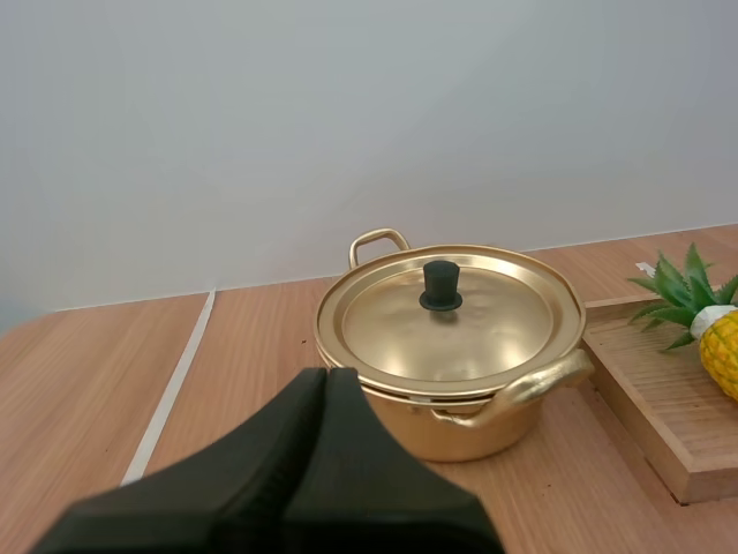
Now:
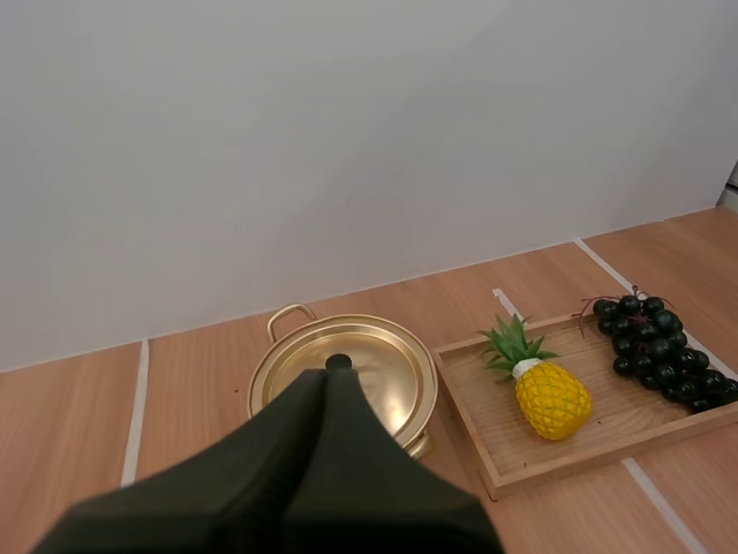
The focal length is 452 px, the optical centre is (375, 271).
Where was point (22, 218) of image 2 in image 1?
[107, 121]
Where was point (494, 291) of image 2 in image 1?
[638, 265]
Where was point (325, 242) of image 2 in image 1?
[425, 189]
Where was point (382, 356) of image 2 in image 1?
[498, 284]
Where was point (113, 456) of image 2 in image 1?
[150, 393]
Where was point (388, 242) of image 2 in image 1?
[500, 197]
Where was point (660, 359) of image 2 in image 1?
out of view
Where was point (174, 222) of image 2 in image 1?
[259, 141]
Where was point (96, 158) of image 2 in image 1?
[187, 53]
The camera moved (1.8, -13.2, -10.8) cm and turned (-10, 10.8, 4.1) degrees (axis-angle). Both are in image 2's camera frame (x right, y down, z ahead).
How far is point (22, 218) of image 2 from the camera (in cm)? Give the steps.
Match in image 1: (107, 121)
Lens distortion: small
Without the rotation = (107, 121) rotated by (10, -10.8, -4.1) degrees = (-72, 23)
Parallax in y = 23 − 218 = -195 px
Pixels from centre = 23 − 271 = -248 px
Depth = (focal length × move down − pixels from centre × move ahead) / parallax = (452 × (-13.2) − (-248) × (-10.8)) / (-195) = (-5966.4 − 2678.4) / (-195) = -8644.8 / (-195) = 44.3 cm
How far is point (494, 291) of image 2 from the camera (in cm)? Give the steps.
Match in image 1: (638, 265)
Lens distortion: small
Without the rotation = (638, 265) rotated by (10, -10.8, -4.1) degrees = (534, 174)
Parallax in y = 174 − 291 = -117 px
Pixels from centre = 174 − 271 = -97 px
Depth = (focal length × move down − pixels from centre × move ahead) / parallax = (452 × (-13.2) − (-97) × (-10.8)) / (-117) = (-5966.4 − 1047.6) / (-117) = -7014 / (-117) = 59.9 cm
